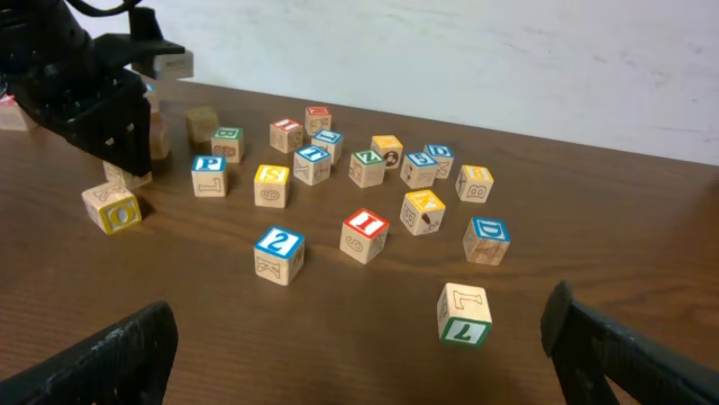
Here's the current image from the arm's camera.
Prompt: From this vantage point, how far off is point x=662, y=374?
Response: roughly 6.1 cm

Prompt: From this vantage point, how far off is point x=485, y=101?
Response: roughly 57.6 cm

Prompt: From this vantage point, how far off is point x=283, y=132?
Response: roughly 43.6 cm

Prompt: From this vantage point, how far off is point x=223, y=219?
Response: roughly 34.0 cm

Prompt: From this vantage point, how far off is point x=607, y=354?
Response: roughly 7.3 cm

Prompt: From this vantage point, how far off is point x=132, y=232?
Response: roughly 31.2 cm

